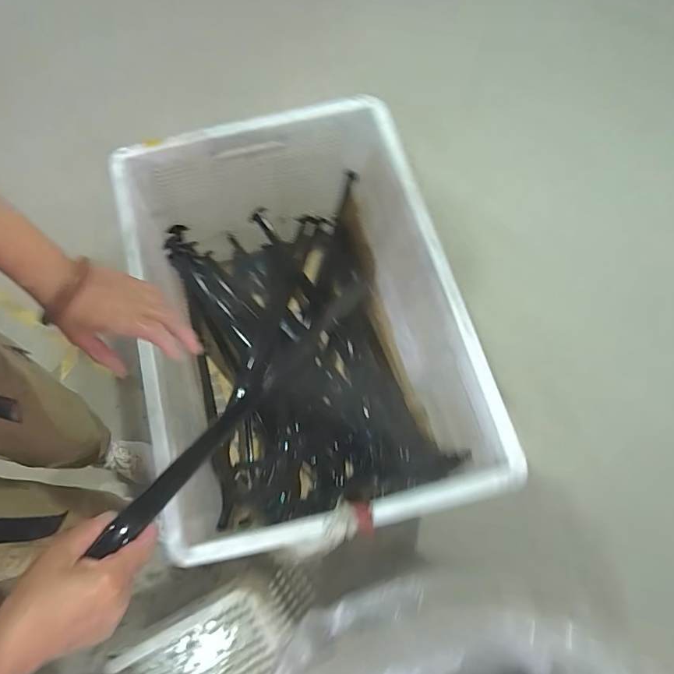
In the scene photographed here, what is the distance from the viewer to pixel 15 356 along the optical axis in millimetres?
580

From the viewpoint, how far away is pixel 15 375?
565 mm

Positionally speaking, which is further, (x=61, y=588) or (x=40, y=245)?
(x=40, y=245)

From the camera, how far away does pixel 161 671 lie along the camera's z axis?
1.011 meters

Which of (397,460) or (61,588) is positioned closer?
(61,588)

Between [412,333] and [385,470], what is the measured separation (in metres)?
0.328

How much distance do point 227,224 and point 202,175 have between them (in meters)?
0.178

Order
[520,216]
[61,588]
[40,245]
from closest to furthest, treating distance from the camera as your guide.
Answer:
1. [61,588]
2. [40,245]
3. [520,216]

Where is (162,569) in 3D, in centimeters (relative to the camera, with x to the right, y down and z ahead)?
(-45.0, 60.2, 109.8)

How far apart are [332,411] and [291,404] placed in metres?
0.111

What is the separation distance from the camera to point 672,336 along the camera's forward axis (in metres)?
1.645

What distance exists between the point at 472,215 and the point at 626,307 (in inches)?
23.80

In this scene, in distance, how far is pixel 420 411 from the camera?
109.2 centimetres

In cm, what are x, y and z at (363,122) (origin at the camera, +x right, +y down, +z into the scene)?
(4.8, -44.7, 100.5)

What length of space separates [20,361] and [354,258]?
2.890ft

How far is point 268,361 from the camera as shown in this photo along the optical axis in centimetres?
123.1

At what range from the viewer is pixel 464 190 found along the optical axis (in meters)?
1.903

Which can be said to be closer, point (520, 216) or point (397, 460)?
point (397, 460)

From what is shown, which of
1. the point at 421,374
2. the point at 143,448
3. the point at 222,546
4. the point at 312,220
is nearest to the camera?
the point at 222,546

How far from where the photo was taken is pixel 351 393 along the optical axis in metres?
1.190

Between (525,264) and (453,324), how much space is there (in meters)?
1.065

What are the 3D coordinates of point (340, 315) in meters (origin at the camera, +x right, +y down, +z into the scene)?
(0.003, -0.054, 1.256)

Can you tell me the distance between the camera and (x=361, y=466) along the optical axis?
3.676ft
